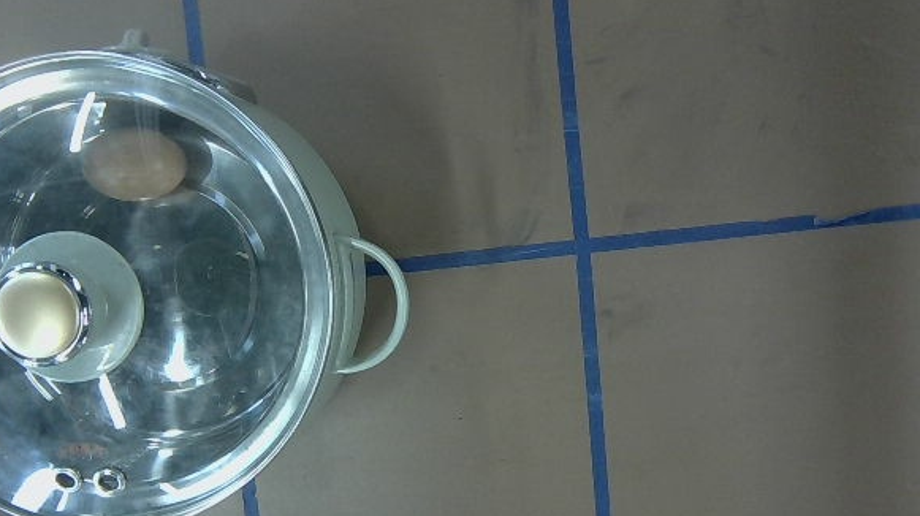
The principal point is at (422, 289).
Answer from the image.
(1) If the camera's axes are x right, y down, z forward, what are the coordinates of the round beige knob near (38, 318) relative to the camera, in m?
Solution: (-0.161, 0.012, 0.305)
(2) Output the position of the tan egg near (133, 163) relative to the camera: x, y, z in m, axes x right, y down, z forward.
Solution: (-0.165, -0.072, 0.417)
